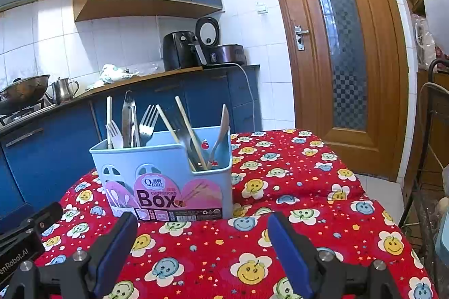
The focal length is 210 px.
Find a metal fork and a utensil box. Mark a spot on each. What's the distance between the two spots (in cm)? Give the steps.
Metal fork: pixel (149, 119), depth ≈ 30.1 cm
Utensil box: pixel (153, 182), depth ≈ 24.9 cm
Difference across the image ≈ 9.0 cm
Depth difference = 30.1 − 24.9 = 5.2 cm
Distance = √(difference across the image² + depth difference²) = √(9.0² + 5.2²) = 10.4 cm
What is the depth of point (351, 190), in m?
0.260
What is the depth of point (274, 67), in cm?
135.9
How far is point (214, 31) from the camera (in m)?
1.463
